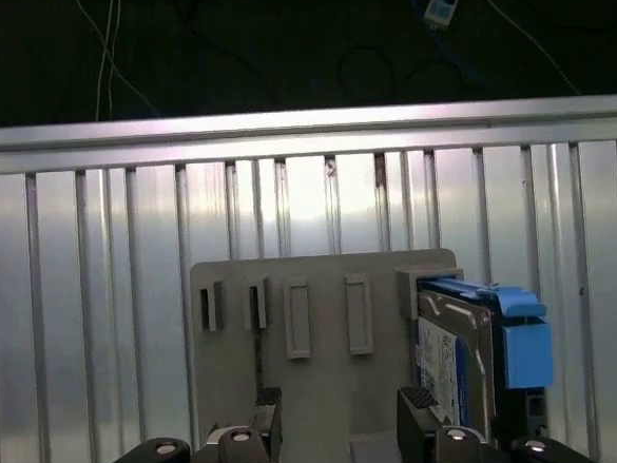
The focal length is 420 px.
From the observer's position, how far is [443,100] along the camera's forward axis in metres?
1.154

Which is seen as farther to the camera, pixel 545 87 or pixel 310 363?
pixel 545 87

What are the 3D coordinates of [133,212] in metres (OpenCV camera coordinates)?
(-0.140, -0.015, 0.335)

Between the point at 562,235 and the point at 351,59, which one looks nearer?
the point at 562,235

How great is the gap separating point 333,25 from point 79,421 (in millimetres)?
1130

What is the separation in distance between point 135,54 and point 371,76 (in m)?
0.655

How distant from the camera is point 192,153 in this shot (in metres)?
0.337

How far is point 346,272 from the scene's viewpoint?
1.060ft

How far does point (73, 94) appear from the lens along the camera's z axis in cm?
116.7

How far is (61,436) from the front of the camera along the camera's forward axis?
32.4 cm

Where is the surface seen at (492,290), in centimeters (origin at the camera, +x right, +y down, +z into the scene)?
(8.4, 2.7, 18.8)

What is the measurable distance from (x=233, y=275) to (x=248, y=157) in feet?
0.311

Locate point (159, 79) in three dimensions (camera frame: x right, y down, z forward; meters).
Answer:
(-0.409, -0.418, 1.165)

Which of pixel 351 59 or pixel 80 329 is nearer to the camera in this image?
pixel 80 329

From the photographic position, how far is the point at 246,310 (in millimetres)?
311

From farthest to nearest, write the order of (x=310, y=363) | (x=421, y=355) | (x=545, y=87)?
(x=545, y=87), (x=310, y=363), (x=421, y=355)

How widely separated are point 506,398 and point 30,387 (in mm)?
343

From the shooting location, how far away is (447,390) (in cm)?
23.3

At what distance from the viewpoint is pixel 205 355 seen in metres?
0.321

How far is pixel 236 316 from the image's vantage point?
0.322 metres

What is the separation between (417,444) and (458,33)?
49.93 inches

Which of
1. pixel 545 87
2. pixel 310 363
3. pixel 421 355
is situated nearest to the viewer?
pixel 421 355

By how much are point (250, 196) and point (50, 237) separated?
162mm
